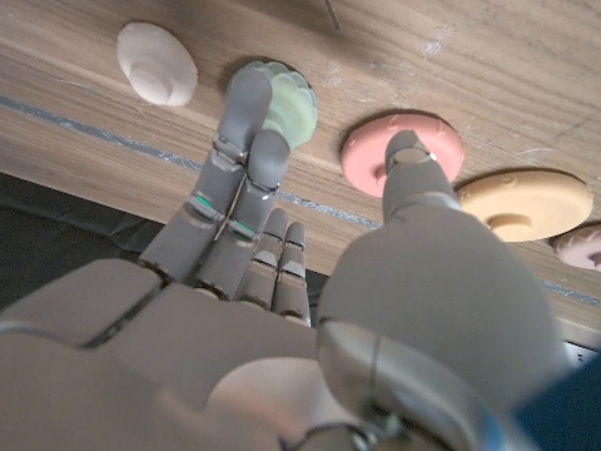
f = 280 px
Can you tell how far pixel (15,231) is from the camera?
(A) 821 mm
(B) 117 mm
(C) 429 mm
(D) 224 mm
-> (C)
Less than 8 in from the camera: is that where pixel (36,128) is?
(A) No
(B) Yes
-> (A)
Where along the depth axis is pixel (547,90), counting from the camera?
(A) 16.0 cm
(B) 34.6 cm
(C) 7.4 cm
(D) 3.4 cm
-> (A)
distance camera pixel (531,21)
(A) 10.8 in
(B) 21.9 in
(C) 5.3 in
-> (C)
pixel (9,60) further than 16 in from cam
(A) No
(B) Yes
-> (A)
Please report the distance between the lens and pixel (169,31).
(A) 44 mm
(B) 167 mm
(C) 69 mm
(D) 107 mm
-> (B)
